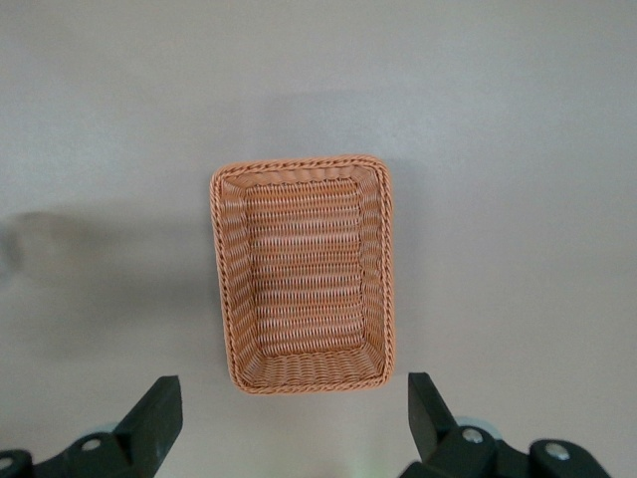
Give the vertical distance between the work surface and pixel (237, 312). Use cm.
About 4.1 cm.
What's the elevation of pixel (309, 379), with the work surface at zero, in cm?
About 3.9 cm.
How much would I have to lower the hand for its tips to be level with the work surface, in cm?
About 42.8 cm.
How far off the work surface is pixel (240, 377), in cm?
About 5.1 cm.
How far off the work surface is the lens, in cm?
About 57.9 cm.
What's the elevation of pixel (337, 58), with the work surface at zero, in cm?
About 0.0 cm.
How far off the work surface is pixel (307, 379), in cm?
About 3.9 cm.
